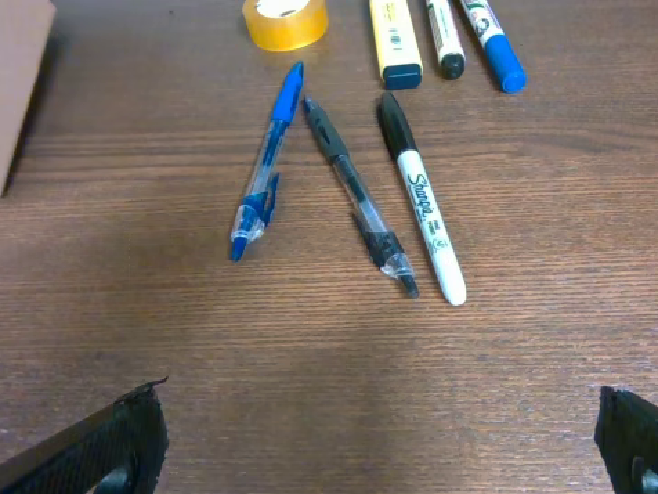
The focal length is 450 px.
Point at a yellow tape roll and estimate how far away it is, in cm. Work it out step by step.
Position in the image: (286, 22)
Edge pixels: (248, 25), (326, 25)
Span in the image = 326 − 248 = 78 px
Actual span ≈ 5.2 cm
Distance = focal length × actual span / span in the image = 450 × 5.2 / 78 = 30.0 cm
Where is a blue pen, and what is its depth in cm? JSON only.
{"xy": [259, 201], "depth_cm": 22.6}
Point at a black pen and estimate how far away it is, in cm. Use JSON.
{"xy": [382, 242], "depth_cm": 21.3}
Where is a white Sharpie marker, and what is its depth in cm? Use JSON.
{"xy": [391, 116], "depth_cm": 25.0}
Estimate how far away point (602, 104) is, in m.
0.263
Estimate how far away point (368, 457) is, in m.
0.171
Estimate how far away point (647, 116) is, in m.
0.256
